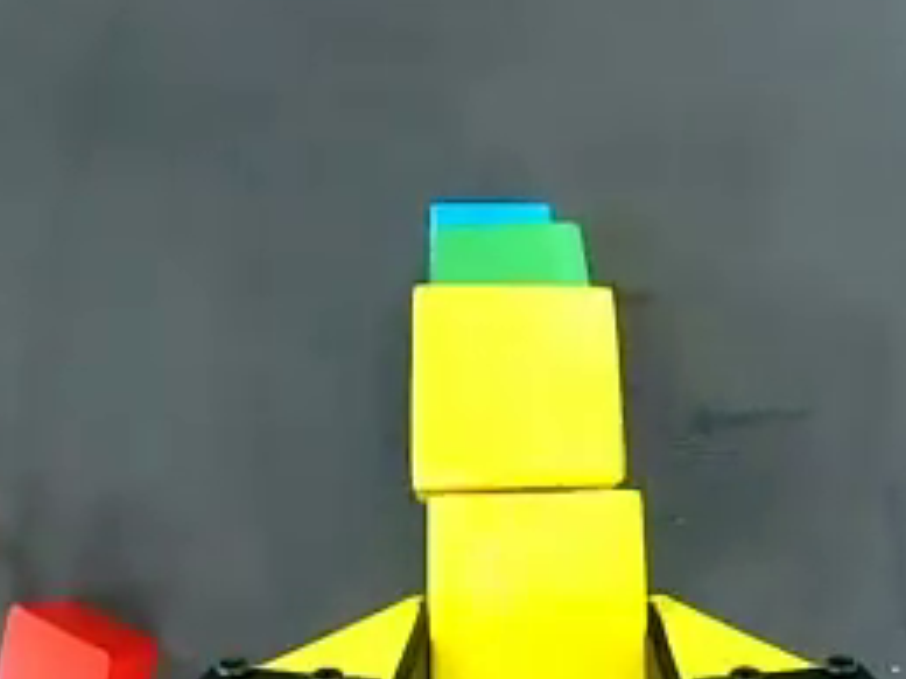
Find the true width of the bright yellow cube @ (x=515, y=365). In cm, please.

2.9 centimeters

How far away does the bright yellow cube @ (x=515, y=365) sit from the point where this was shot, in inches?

4.2 inches

